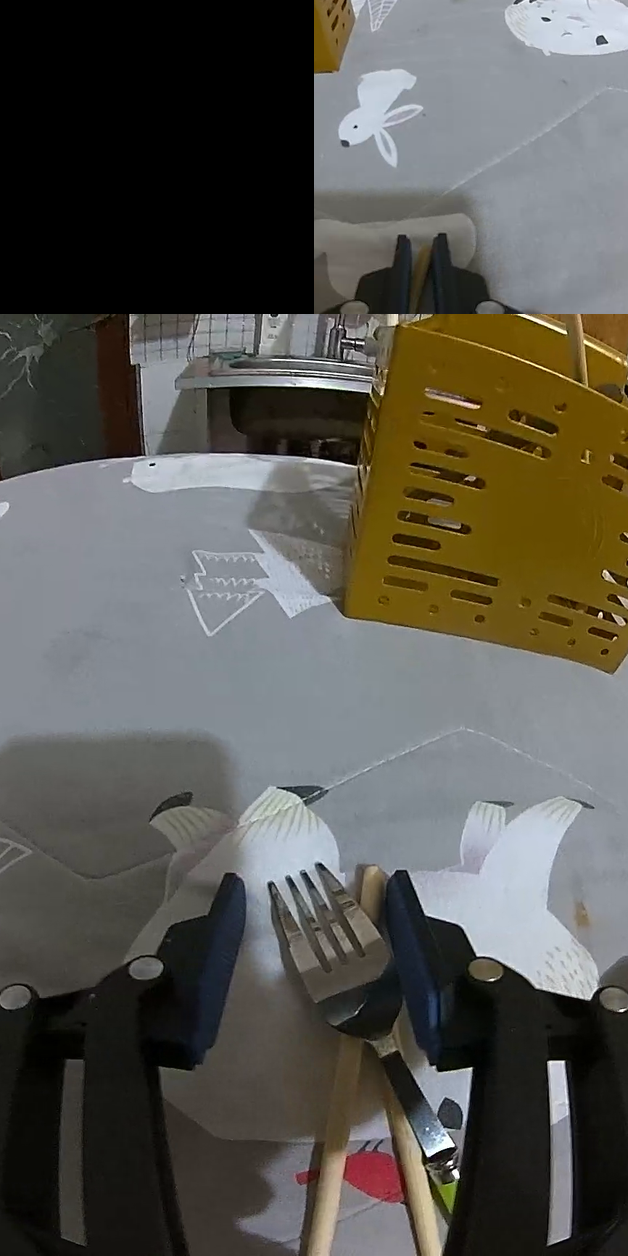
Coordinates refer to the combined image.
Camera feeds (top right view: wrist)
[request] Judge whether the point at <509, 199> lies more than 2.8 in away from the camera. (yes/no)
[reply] Yes.
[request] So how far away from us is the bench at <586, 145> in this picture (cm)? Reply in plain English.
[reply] The camera is separated from the bench at <586, 145> by 15.4 cm.
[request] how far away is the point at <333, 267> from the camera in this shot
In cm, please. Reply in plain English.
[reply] The distance between the lens and the point at <333, 267> is 11.8 cm.
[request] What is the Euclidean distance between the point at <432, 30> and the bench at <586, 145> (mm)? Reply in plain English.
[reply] Going straight from the point at <432, 30> to the bench at <586, 145> covers 125 mm.
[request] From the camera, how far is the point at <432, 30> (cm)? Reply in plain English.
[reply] The camera is separated from the point at <432, 30> by 21.4 cm.
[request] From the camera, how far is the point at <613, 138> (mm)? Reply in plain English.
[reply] The point at <613, 138> appears at a camera distance of 156 mm.
